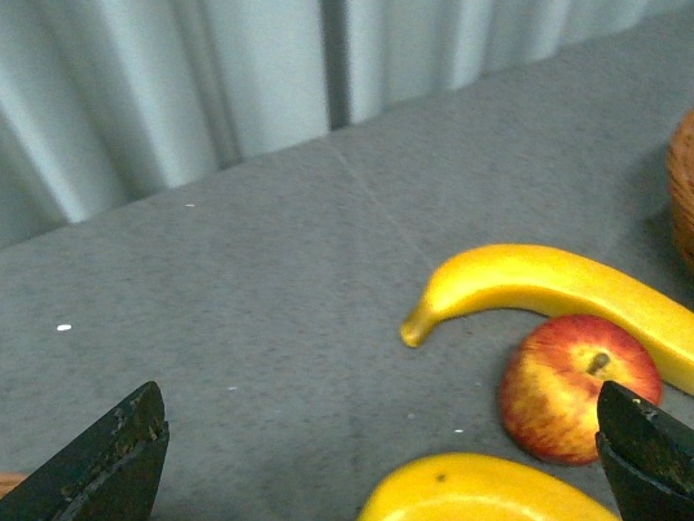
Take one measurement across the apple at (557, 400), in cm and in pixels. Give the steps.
True size ≈ 7.8 cm
Edges: (515, 440), (630, 334)
Apparent size = √((630 - 515)² + (440 - 334)²) = 156 px
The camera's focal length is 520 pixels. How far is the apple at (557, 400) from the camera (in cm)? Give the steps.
Distance = focal length × true size / apparent size = 520 × 7.8 / 156 = 26.0 cm
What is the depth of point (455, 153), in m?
0.45
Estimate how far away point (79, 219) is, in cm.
42.4
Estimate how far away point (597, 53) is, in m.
0.55
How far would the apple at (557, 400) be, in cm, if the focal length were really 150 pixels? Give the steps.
Distance = focal length × true size / apparent size = 150 × 7.8 / 156 = 7.5 cm
